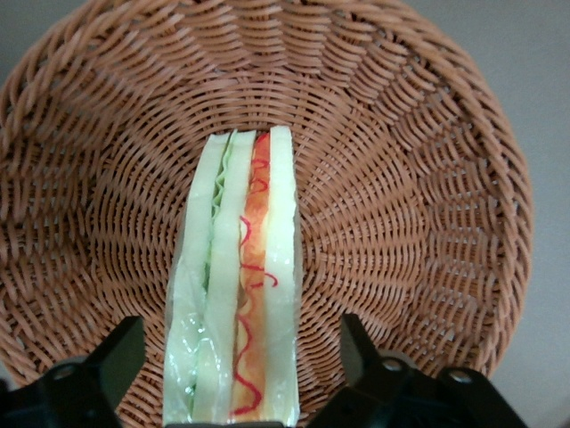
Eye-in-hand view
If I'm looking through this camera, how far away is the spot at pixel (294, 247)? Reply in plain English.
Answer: In camera coordinates, the spot at pixel (294, 247) has a depth of 148 mm.
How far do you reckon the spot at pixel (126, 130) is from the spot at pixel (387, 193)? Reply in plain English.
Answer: Straight-line distance, the spot at pixel (126, 130) to the spot at pixel (387, 193): 162 mm.
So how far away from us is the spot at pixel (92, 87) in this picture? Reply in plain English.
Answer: The photo places the spot at pixel (92, 87) at a depth of 173 mm.
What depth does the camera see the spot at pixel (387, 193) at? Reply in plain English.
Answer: The depth of the spot at pixel (387, 193) is 213 mm.
